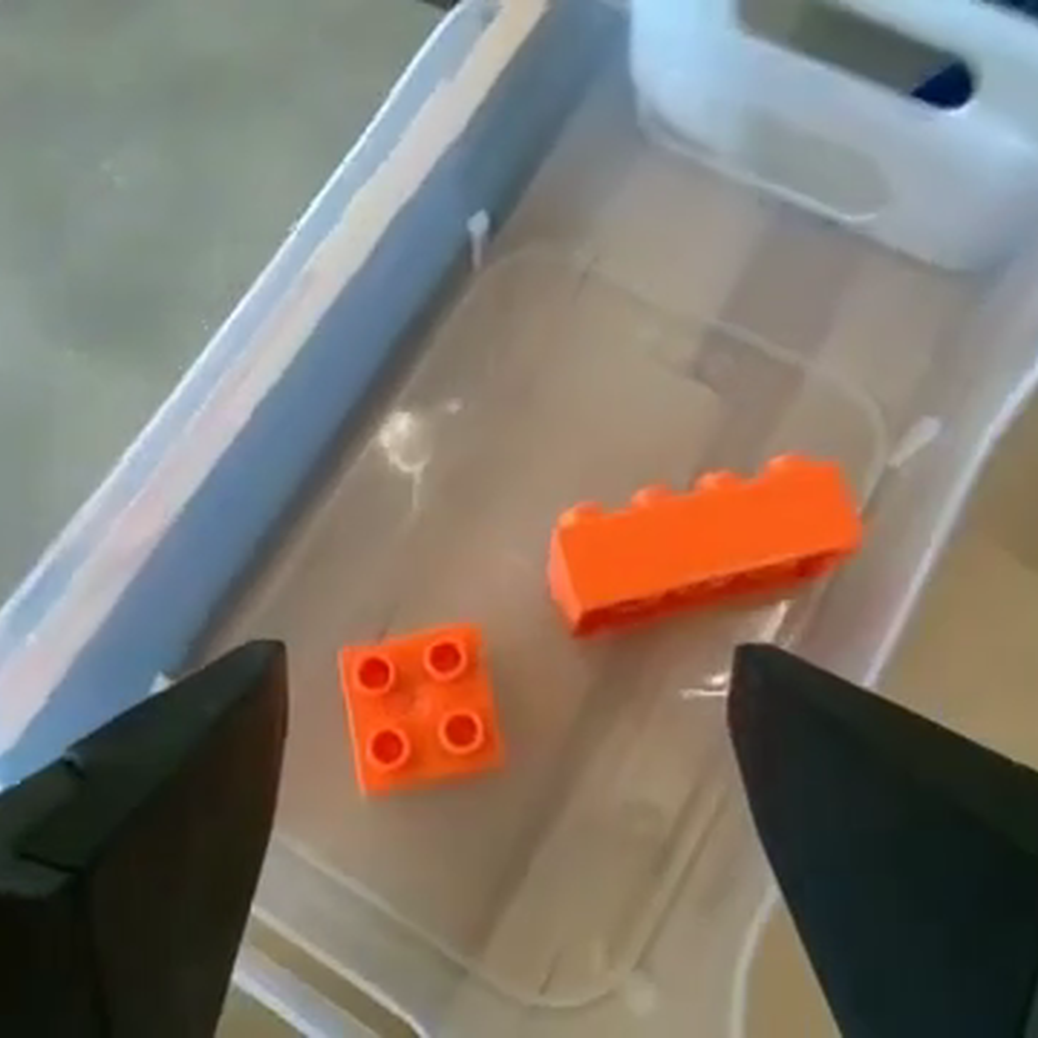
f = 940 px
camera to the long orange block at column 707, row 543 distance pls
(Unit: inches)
about 7.9 in
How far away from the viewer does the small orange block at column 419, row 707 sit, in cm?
about 20.4 cm
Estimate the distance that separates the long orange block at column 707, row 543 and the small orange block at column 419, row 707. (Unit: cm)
about 7.1 cm
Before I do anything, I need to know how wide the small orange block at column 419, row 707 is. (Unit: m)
about 0.032 m
